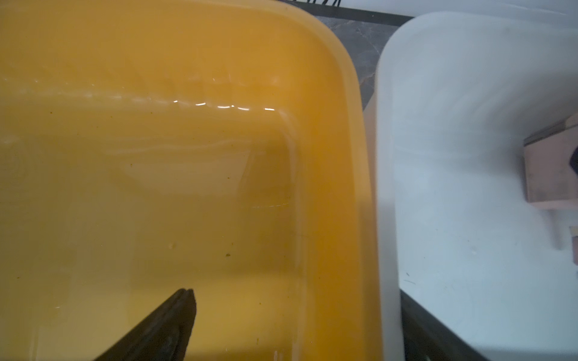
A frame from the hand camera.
1. Compute the distance along the gripper's forward axis from the finger tips to the yellow storage box at 156,187. Report lengths in centimetres. No need to be exact. Answer in a sentence.
That'd be 7 cm.
2. In the end effector frame, what up/down move lines me up with the yellow storage box at 156,187 in centimetres? No need to be exact. Answer in a sentence.
Go 2 cm up.
3. Is the yellow storage box at 156,187 positioned to the left or right of the gripper in this frame? Answer in a sentence.
I'd say left.
